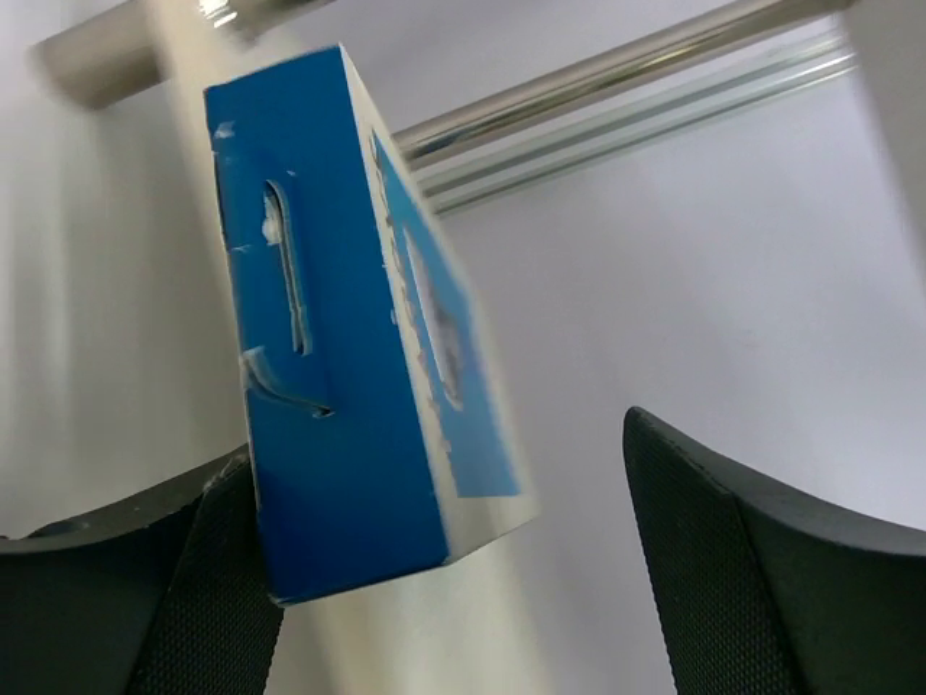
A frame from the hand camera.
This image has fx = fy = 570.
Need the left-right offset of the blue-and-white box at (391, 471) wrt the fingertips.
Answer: 12 millimeters to the left
